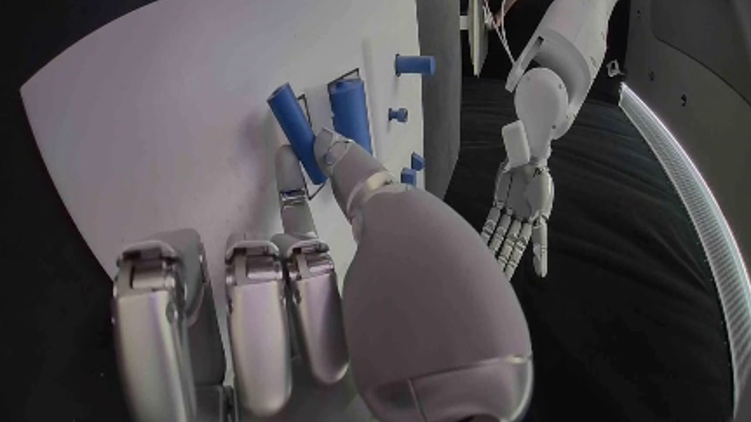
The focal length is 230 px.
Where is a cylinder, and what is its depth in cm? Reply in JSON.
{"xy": [349, 103], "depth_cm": 15.4}
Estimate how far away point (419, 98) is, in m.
0.33
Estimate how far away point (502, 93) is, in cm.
199.0
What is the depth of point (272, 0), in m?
0.12
